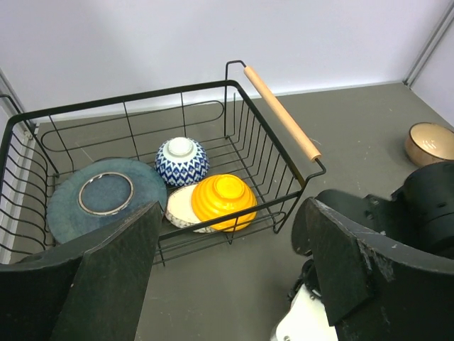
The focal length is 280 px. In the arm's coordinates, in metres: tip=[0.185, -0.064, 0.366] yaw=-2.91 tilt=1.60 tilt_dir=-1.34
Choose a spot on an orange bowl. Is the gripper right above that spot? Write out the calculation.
Orange bowl: pixel (223, 201)
Spot straight below the gripper: (216, 340)
Gap right in the image ≈ 0.002 m
Gap up in the image ≈ 0.197 m
Image right, in the arm's axes = (cos(yaw), sin(yaw)) = (cos(-2.91), sin(-2.91)) = (-0.973, -0.230)
Image up, in the arm's axes = (-sin(yaw), cos(yaw)) = (0.230, -0.973)
Move = gap right × image right + gap up × image up = 0.002 × (-0.973, -0.230) + 0.197 × (0.230, -0.973) = (0.043, -0.192) m
Target = tip + move = (0.185, -0.064) + (0.043, -0.192) = (0.228, -0.256) m
Length of the move = √(0.043² + (-0.192)²) = 0.197 m
Lined up (within 0.02 m)? 0.197 ≥ 0.02, so no
